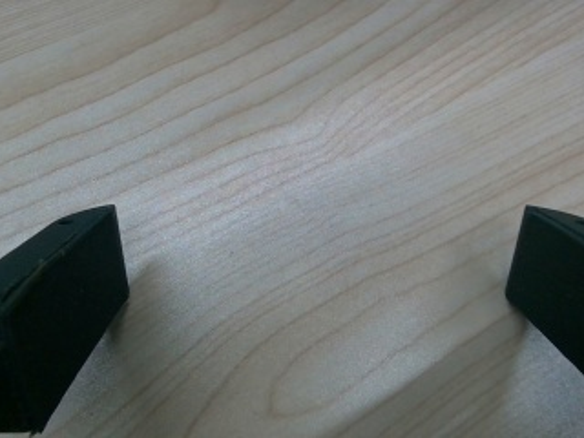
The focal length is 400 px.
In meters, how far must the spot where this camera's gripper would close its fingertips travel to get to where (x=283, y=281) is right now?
0.017

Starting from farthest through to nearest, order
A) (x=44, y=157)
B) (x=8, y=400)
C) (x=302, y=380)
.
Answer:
(x=44, y=157), (x=302, y=380), (x=8, y=400)

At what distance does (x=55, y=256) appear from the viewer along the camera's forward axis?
0.064m

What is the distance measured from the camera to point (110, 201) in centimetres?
11.0

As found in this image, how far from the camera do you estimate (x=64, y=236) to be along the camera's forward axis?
0.232 feet

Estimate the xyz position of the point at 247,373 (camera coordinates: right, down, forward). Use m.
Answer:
(-0.011, 0.037, 0.093)

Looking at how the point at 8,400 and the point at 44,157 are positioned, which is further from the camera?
the point at 44,157

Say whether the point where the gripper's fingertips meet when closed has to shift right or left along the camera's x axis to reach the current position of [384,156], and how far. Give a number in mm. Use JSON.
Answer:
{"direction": "right", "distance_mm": 20}

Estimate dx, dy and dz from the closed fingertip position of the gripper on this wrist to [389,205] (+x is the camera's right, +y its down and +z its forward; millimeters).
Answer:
(20, -10, 1)

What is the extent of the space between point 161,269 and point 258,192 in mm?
34

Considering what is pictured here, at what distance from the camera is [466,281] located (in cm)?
10.5

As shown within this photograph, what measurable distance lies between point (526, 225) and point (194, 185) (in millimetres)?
83

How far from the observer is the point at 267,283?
0.102 metres

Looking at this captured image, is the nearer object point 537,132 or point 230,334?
point 230,334

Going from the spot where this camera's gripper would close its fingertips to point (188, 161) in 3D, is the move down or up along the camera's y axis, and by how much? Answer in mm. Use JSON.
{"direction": "up", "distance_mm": 24}

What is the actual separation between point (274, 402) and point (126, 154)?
8.1cm

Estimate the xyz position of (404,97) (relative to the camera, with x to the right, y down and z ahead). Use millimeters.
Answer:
(37, -40, 131)

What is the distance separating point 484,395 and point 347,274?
4.2 centimetres

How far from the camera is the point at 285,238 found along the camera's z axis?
108mm

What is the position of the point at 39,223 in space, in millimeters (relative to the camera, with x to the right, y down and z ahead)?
(-70, 1, 106)

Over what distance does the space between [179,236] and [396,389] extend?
67mm

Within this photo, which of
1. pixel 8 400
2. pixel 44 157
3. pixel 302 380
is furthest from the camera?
pixel 44 157

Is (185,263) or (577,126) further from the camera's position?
(577,126)

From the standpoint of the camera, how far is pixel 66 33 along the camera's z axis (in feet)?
0.449

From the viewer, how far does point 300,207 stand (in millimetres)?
112

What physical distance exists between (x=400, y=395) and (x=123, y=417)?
2.51 inches

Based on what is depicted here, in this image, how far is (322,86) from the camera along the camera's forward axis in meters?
0.131
